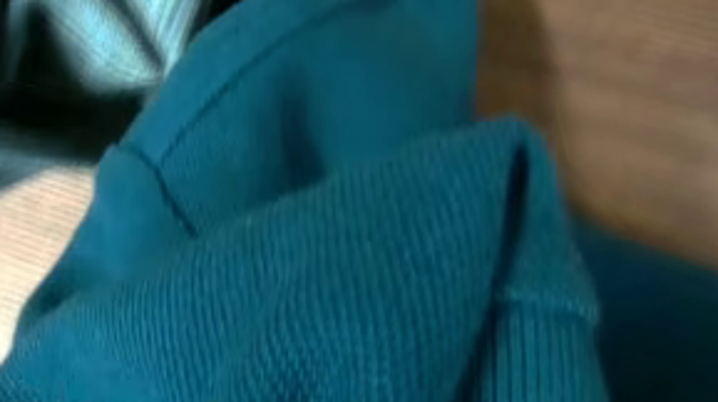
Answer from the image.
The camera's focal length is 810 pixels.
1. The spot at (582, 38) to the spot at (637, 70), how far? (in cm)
1.7
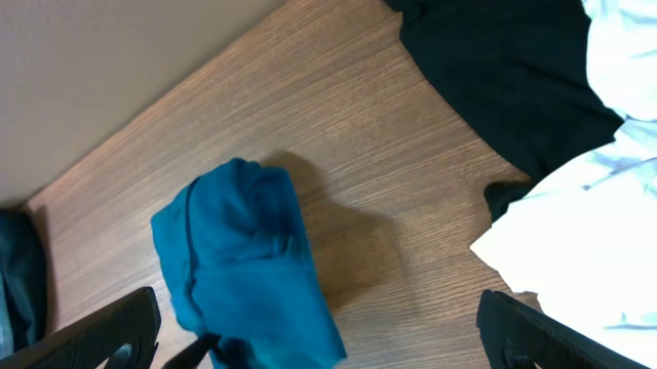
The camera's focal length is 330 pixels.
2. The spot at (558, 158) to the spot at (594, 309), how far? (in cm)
11.2
